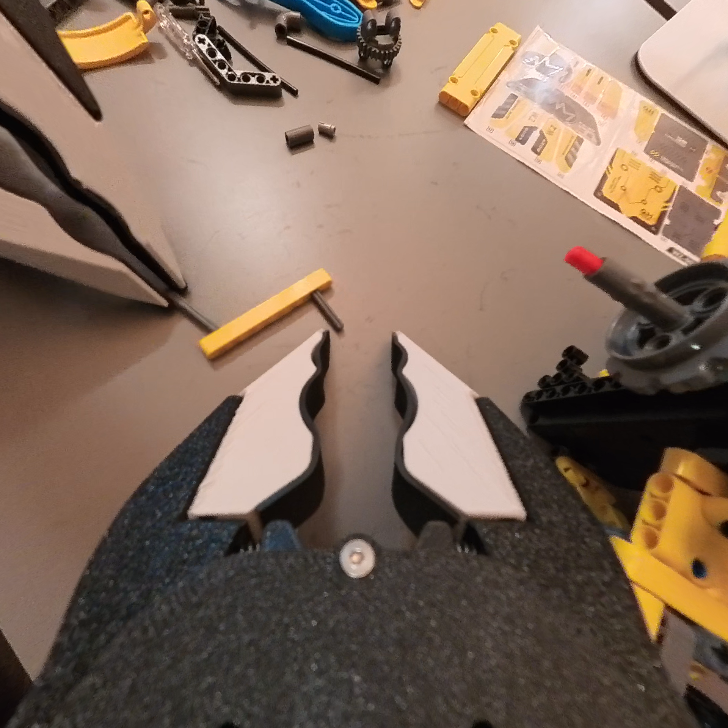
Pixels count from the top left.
**Question:** Verify: the sticker sheet at (610, 157) has smaller depth from the camera than pixel (666, 469).
**Answer:** No

**Question:** How much distance separates the camera from pixel (666, 397)?
**Answer:** 99 mm

**Question:** what is distance of pixel (333, 442) to the camera
**Answer:** 145 mm

**Question:** quick check: the yellow panel at (478, 67) or the black angled beam at (231, 78) closer to cam?
**Answer:** The black angled beam

